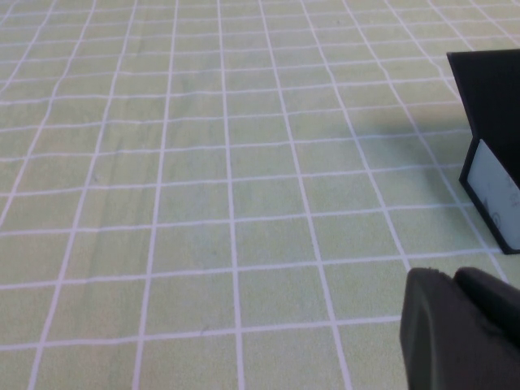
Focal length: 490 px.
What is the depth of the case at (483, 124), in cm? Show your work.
Real size ≈ 10.6 cm
Opposite edges: (483, 51), (483, 218)
Size in pixels = 218 − 51 = 167 px
Distance from the camera = focal length × real size / size in pixels = 490 × 10.6 / 167 = 31.1 cm
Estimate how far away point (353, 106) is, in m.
0.420
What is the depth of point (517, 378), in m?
0.063
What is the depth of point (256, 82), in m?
0.454
